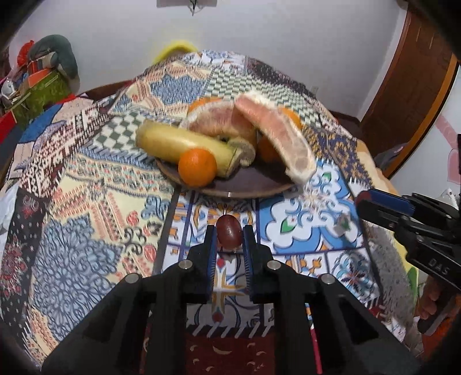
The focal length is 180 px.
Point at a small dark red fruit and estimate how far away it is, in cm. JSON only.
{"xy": [228, 226], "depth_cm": 12.6}
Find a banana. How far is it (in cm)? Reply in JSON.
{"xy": [165, 142], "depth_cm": 16.0}
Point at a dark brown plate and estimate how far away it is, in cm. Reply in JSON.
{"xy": [260, 180], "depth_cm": 19.1}
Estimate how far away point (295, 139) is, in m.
0.170
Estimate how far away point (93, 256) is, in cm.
10.9
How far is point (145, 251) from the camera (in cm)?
12.9
